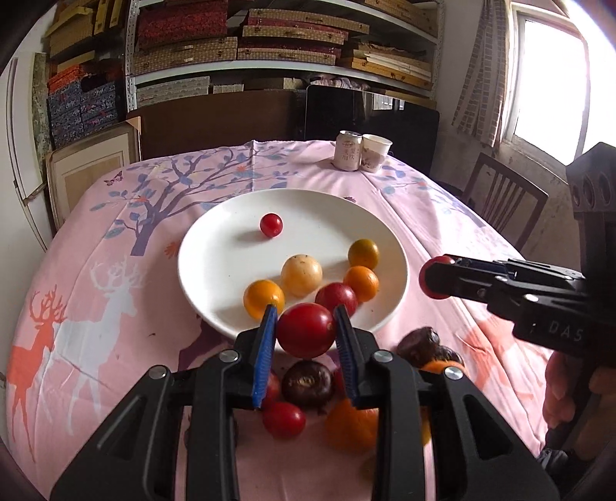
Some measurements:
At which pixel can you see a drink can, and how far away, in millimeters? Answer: 347,150, 508 millimeters
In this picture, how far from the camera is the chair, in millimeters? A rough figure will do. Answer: 683 millimeters
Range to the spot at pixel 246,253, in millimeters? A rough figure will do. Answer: 281 millimeters
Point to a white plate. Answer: 216,247
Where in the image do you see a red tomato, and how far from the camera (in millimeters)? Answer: 306,330, 105 millimeters
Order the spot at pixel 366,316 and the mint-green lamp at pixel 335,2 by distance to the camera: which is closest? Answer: There isn't a mint-green lamp in this view.
